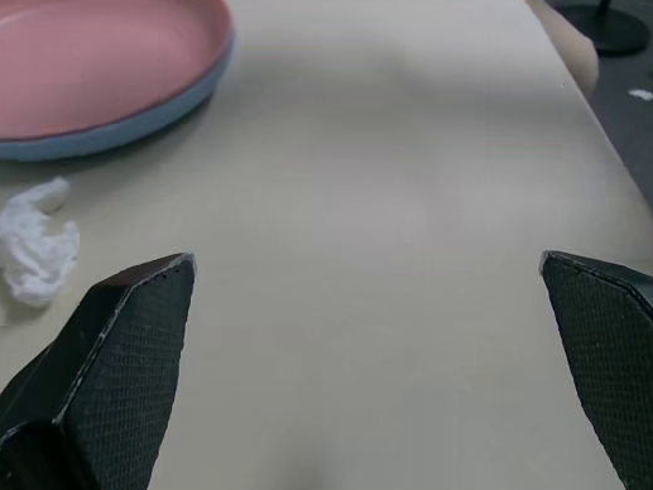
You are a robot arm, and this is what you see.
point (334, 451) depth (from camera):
0.160m
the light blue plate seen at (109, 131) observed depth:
0.242m
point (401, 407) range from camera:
0.170m
